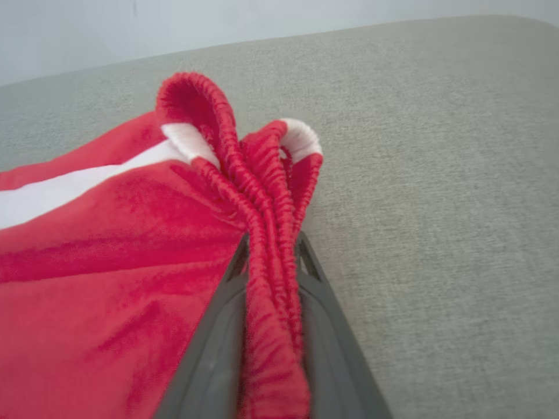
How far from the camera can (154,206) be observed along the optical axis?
5.17 inches

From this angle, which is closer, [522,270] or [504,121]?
[522,270]

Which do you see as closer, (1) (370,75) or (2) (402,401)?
(2) (402,401)

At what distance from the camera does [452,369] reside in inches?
4.03

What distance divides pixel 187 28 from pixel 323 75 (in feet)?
0.961

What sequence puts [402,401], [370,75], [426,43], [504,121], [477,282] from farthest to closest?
[426,43] → [370,75] → [504,121] → [477,282] → [402,401]

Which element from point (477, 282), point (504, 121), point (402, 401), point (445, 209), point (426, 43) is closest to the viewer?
point (402, 401)

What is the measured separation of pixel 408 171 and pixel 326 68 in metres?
0.119

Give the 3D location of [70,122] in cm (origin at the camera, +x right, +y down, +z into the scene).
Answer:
(-16.3, -6.8, 22.6)

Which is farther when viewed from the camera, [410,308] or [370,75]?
[370,75]

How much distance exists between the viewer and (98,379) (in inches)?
4.29

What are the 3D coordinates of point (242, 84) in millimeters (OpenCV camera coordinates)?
(-29, -97, 228)

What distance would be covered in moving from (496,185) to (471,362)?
0.094 m

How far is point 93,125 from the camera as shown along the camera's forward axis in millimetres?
217

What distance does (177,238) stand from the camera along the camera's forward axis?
129mm

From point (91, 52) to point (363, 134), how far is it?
0.455 metres

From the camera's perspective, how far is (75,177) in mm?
156

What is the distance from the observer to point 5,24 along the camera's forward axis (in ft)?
1.294

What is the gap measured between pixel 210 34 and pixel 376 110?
1.104ft

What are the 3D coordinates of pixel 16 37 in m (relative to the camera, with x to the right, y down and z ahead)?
(-0.377, -0.247, 0.408)

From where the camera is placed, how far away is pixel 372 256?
0.432 ft

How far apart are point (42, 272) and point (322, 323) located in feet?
0.477

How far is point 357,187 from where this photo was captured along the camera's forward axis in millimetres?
155
